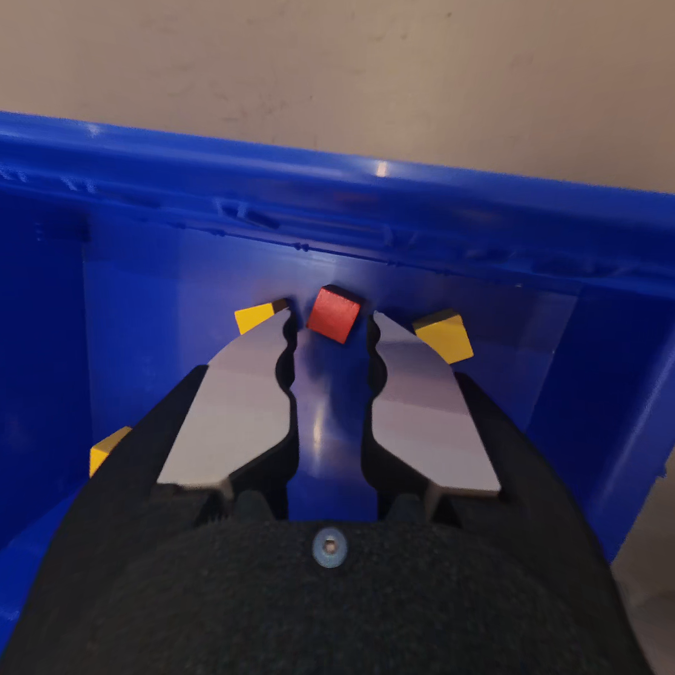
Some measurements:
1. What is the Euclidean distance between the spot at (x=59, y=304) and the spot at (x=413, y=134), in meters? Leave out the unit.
0.209
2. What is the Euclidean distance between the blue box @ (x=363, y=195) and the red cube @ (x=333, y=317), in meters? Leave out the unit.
0.084
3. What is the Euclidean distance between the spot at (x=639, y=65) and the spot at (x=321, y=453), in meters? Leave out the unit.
0.224
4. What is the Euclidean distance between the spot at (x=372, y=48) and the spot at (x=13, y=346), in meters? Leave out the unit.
0.225
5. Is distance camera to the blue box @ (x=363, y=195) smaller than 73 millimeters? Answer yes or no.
yes
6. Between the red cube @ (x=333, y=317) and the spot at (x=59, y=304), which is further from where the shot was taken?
spot at (x=59, y=304)
